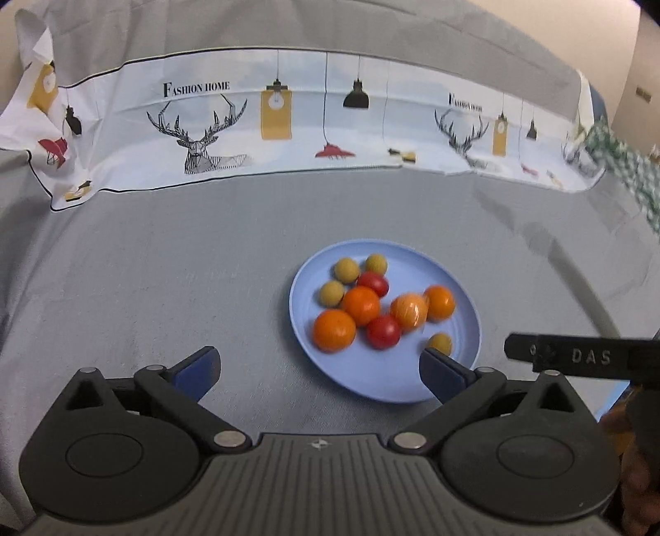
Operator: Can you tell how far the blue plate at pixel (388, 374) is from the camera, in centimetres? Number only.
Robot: 26.8
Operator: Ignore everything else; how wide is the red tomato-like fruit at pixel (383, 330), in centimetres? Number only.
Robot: 3.2
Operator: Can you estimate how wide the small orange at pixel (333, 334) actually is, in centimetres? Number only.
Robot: 4.0
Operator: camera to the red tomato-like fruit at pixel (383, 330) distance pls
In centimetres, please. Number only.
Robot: 27.7
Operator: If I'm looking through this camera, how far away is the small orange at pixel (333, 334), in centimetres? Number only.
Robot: 26.4
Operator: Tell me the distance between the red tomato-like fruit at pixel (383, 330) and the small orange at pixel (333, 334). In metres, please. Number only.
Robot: 0.049
